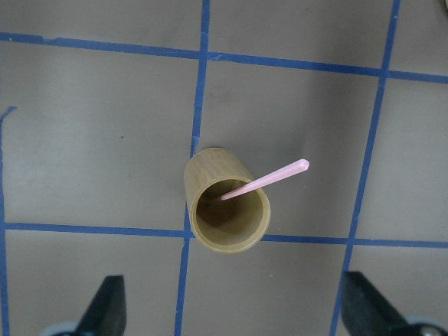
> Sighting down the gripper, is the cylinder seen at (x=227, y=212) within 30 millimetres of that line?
Nope.
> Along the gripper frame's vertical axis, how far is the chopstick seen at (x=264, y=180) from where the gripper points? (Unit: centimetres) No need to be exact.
You'd move 2 centimetres up.
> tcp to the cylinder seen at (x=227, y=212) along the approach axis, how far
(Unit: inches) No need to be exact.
About 11 inches along the axis.
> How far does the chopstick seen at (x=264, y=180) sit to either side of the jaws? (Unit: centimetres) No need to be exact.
From here, 4 centimetres to the right.
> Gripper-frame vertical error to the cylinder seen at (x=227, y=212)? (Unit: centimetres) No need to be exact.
You'd move 4 centimetres down.
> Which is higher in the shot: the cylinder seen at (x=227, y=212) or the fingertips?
The cylinder seen at (x=227, y=212) is higher in the shot.
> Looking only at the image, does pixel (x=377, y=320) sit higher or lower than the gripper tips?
In the image, pixel (x=377, y=320) appears lower than the gripper tips.
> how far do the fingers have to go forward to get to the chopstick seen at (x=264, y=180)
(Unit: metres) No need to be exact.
0.15 metres ahead.
